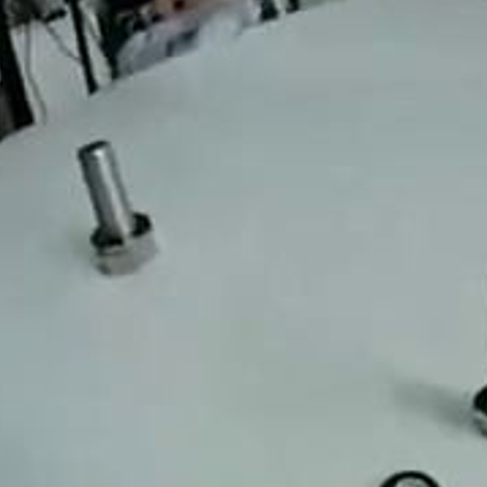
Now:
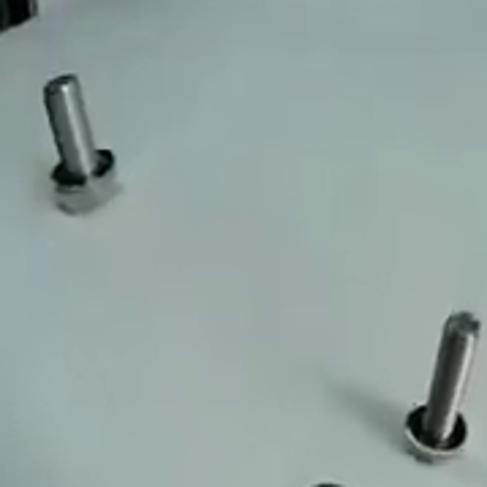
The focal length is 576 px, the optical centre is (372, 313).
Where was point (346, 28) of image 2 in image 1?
[347, 91]
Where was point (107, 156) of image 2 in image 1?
[142, 219]
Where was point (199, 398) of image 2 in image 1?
[264, 413]
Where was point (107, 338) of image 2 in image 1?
[163, 373]
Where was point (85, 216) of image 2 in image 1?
[125, 275]
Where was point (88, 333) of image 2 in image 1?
[143, 370]
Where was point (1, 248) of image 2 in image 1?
[45, 310]
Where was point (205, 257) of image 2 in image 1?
[250, 293]
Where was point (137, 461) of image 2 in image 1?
[207, 477]
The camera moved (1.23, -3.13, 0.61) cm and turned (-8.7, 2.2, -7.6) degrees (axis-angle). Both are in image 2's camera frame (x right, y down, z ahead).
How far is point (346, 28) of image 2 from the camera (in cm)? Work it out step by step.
In image 1: (347, 91)
Lens distortion: too large to triangulate
Depth by eye ~ 44.6 cm
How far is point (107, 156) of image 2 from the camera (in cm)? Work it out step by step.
In image 1: (142, 219)
Lens distortion: too large to triangulate
Depth by eye ~ 26.7 cm
